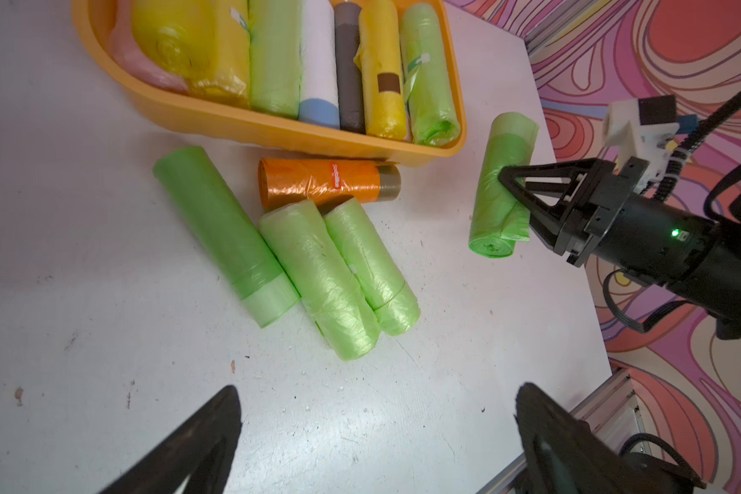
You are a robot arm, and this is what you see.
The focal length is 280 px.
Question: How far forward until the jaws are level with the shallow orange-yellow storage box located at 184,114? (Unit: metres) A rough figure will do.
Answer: Approximately 0.16 m.

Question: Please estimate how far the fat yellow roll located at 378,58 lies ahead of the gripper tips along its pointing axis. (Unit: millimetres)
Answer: Approximately 268 mm.

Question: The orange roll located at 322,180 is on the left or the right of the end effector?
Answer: Left.

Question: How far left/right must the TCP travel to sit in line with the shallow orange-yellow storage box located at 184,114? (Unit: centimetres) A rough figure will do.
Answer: Left 14 cm.

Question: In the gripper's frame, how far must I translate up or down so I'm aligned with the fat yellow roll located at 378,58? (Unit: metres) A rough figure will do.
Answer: Up 0.12 m.

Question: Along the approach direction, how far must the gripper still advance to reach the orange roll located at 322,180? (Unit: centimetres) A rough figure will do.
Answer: Approximately 20 cm.

